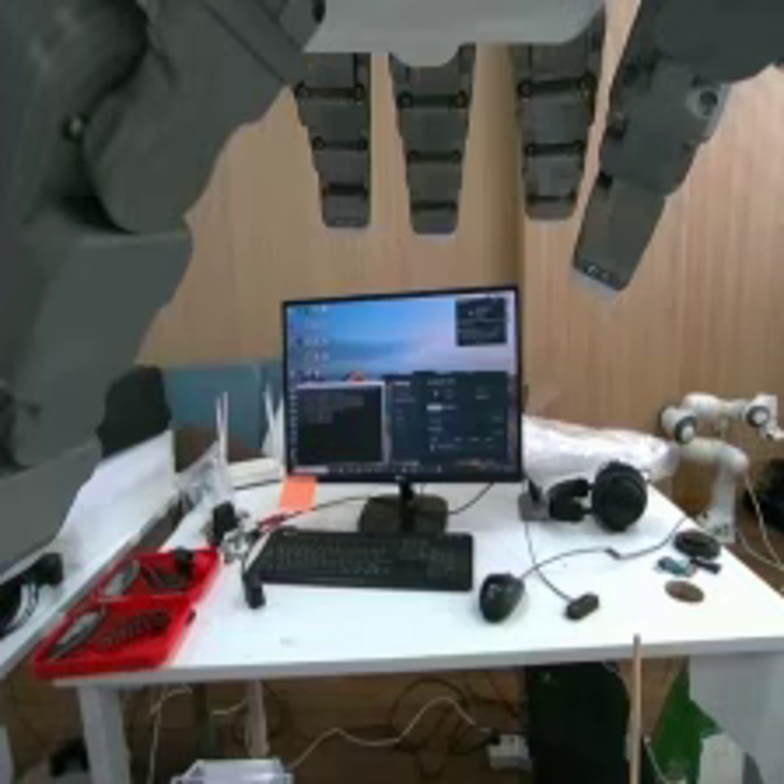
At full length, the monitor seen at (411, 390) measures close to 53.4 centimetres.
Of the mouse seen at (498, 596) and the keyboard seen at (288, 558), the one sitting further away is the keyboard.
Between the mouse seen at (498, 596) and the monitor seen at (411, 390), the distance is 40.8 centimetres.
